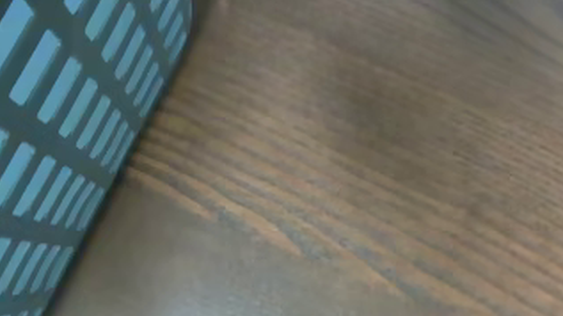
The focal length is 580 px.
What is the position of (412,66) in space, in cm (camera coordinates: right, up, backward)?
(9.3, 6.4, -40.6)

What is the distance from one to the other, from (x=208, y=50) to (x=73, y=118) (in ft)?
0.575

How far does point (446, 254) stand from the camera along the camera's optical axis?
372 millimetres

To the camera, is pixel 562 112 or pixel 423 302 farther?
pixel 562 112

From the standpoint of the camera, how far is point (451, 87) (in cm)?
40.1

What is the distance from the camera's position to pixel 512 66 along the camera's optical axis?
1.325 ft

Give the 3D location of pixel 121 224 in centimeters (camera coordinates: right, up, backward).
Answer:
(-10.3, -4.4, -38.6)

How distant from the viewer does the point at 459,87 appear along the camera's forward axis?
0.401 metres

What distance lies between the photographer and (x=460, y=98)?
39.9 cm

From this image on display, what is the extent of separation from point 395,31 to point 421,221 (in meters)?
0.137

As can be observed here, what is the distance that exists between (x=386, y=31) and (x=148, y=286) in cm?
23.8

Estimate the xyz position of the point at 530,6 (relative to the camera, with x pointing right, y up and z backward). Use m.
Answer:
(0.182, 0.111, -0.415)

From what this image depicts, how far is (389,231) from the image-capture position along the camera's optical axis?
37.8 cm

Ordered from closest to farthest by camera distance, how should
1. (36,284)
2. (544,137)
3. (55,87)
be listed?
(55,87) → (36,284) → (544,137)

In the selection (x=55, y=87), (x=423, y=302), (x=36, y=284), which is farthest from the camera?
(x=423, y=302)

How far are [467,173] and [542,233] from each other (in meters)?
0.065

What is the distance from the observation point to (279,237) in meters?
0.380

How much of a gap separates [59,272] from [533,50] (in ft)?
1.130

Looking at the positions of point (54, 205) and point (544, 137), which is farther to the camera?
point (544, 137)

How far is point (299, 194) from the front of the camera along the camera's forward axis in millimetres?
386

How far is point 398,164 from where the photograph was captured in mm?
389

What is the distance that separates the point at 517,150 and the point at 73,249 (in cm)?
29.1

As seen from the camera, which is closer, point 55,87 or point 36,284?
point 55,87
